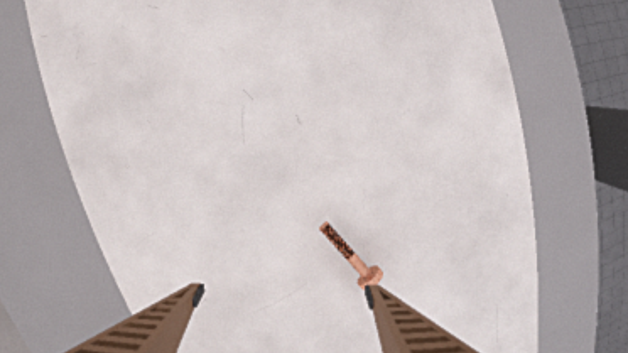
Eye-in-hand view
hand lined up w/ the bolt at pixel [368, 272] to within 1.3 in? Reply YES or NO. NO.
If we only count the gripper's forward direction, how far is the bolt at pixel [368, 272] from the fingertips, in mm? About 88 mm.
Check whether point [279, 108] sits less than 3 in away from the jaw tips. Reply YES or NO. NO.
